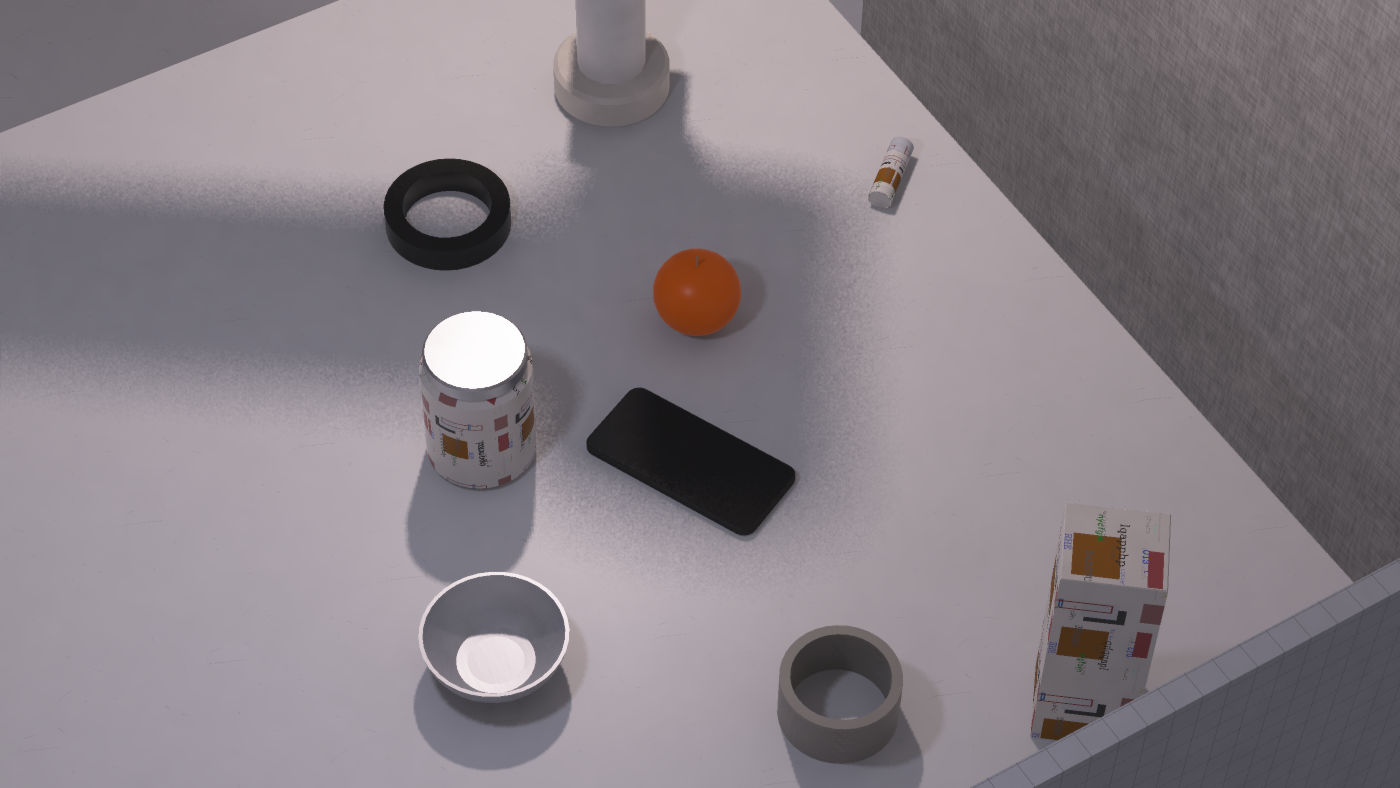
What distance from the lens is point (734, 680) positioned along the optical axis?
223.1 centimetres

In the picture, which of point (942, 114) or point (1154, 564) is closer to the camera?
point (1154, 564)

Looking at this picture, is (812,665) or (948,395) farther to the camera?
(948,395)

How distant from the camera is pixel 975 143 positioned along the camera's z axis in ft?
9.971

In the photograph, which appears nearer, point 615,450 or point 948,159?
point 615,450

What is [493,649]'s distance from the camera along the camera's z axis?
2.241m

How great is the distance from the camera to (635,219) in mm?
2527

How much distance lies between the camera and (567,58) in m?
2.600

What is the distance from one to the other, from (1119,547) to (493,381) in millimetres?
506

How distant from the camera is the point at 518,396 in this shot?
7.448 ft

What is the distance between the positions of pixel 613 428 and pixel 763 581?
0.616 feet

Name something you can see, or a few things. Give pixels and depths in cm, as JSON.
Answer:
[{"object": "bowl", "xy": [494, 636], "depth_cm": 224.9}]

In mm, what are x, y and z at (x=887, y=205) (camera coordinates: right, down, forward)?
(162, -163, 2532)

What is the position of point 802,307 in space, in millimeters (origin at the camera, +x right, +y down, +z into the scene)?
(86, -73, 2467)

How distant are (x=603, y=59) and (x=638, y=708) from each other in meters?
0.632

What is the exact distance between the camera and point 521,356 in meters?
2.266

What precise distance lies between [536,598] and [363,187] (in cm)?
48.3

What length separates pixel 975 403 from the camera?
7.888 feet
